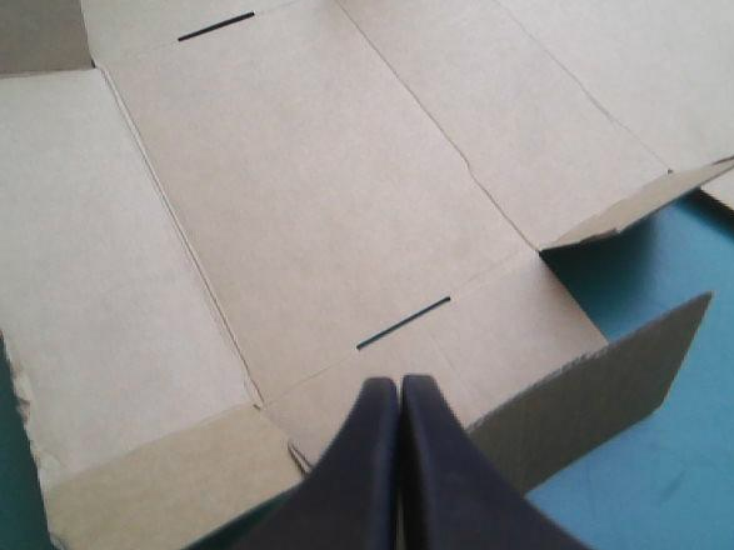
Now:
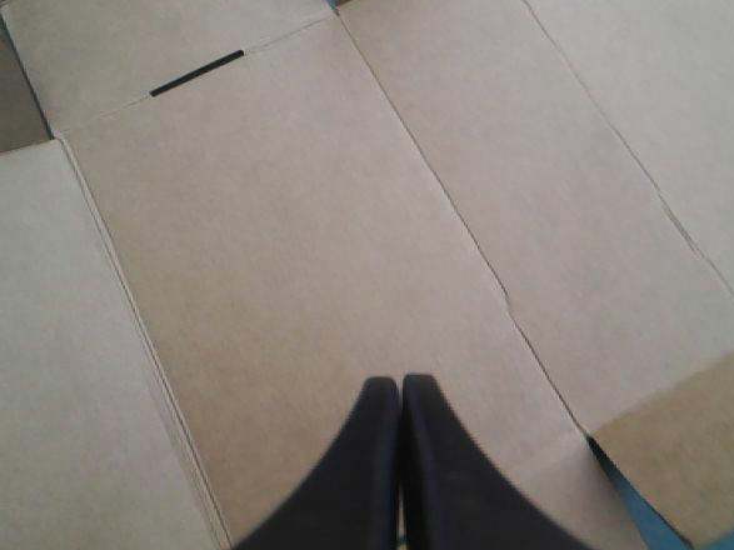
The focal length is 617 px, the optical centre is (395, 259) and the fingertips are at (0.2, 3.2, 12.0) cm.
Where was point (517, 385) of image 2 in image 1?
[479, 221]
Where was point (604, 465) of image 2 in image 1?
[554, 270]
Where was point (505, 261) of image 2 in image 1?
[465, 140]
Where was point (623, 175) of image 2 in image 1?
[554, 79]
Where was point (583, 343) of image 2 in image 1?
[530, 188]
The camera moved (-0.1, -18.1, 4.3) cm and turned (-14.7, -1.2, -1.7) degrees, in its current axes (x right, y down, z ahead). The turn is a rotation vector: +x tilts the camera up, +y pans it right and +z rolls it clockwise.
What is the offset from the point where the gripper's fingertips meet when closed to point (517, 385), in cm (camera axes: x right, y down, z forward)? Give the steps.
Same point in image 1: (479, 221)
Lens distortion: small
Without the rotation = (479, 221) rotated by (14.7, 1.2, 1.7) degrees = (500, 58)
Parallax in y = 58 - 385 = -327 px
Pixels from centre = 58 - 259 = -201 px
Depth = (focal length * move down - pixels from centre * move ahead) / parallax = (617 * (-18.1) - (-201) * 4.3) / (-327) = (-11167.7 - (-864.3)) / (-327) = -10303.4 / (-327) = 31.5 cm
Right of the camera = (x - centre x) * depth / focal length = (517 - 395) * 31.5 / 617 = 6.2 cm
Down from the camera = (y - centre y) * depth / focal length = (385 - 259) * 31.5 / 617 = 6.4 cm
Offset = (right, down, depth) - fingertips = (6.2, 6.4, 31.5) - (0.2, 3.2, 12.0) = (6.0, 3.2, 19.5) cm
If I closed now, would that point be between the fingertips? no
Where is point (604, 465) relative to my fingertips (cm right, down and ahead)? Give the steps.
Same point in image 1: (554, 270)
Lens distortion: small
Without the rotation = (554, 270) rotated by (14.7, 1.2, 1.7) degrees = (575, 114)
Parallax in y = 114 - 465 = -351 px
Pixels from centre = 114 - 259 = -145 px
Depth = (focal length * move down - pixels from centre * move ahead) / parallax = (617 * (-18.1) - (-145) * 4.3) / (-351) = (-11167.7 - (-623.5)) / (-351) = -10544.2 / (-351) = 30.0 cm
Right of the camera ≈ 10.0 cm
Down from the camera ≈ 9.9 cm
Offset = (right, down, depth) - fingertips = (10.0, 9.9, 30.0) - (0.2, 3.2, 12.0) = (9.8, 6.7, 18.0) cm
If I closed now, would that point be between the fingertips? no
